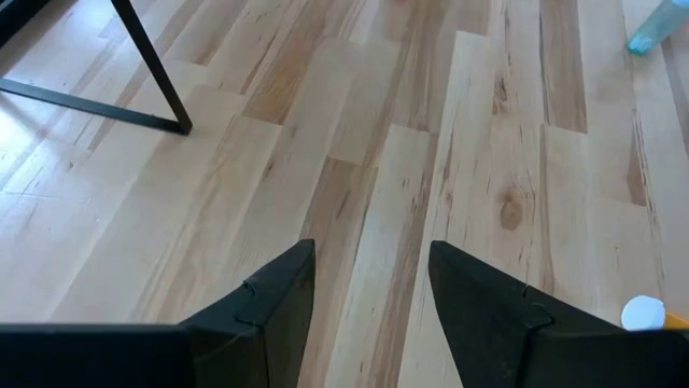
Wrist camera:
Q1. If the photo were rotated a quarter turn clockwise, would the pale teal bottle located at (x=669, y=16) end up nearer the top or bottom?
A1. bottom

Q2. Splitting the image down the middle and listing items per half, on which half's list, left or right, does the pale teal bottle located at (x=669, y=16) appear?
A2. right

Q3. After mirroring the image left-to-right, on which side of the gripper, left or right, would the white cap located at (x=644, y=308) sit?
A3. left

